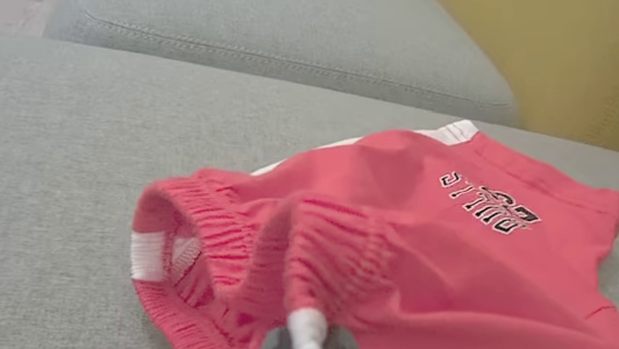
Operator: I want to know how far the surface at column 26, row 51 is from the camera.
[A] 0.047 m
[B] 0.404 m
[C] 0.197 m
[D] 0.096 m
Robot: [B]
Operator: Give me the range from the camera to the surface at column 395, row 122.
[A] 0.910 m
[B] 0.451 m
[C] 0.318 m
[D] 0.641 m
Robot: [B]
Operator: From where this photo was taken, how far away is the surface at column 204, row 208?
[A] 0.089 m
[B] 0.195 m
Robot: [B]
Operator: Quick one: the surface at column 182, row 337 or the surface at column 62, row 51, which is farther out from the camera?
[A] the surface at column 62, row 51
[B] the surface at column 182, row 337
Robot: [A]
